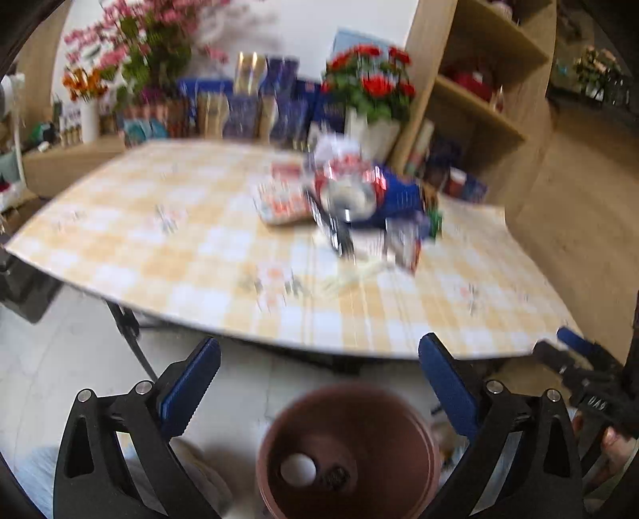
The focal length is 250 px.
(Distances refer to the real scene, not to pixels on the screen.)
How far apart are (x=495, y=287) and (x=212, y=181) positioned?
53.4cm

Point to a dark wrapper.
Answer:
[335,477]

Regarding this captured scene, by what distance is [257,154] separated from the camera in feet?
1.806

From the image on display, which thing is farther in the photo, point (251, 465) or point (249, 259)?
point (251, 465)

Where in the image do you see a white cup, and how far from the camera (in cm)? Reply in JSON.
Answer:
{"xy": [297, 469], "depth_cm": 36.1}

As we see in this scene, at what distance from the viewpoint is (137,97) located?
61.4 cm

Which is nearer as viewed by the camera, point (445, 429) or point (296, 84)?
point (445, 429)

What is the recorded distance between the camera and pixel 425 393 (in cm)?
68.6

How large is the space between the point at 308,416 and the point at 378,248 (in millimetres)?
287

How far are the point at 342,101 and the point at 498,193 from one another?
637mm

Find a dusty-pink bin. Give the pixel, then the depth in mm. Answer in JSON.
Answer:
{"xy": [279, 431], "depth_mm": 261}

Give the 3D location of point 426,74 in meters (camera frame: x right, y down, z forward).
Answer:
(0.305, -0.534, 0.481)

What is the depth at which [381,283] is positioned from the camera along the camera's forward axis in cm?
28.2

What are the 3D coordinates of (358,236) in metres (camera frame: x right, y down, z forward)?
(0.053, -0.038, 0.322)

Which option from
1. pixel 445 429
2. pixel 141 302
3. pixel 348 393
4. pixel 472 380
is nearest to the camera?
pixel 472 380

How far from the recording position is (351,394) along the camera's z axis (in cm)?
33.1

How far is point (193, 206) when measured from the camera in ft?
1.034

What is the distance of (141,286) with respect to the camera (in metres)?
0.192

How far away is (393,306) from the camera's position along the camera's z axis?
0.845ft

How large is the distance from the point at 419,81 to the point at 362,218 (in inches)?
23.19
